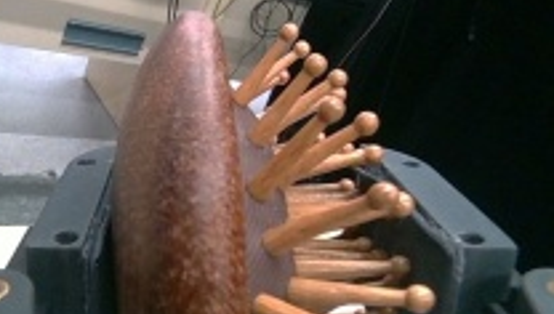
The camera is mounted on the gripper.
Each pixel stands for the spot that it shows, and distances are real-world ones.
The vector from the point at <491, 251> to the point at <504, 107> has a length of 1.3 m.
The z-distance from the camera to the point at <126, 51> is 1.4 m.
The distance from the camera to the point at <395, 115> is 1.5 m.
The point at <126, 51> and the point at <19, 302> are 1.4 m apart.
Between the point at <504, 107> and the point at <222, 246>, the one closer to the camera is the point at <222, 246>.
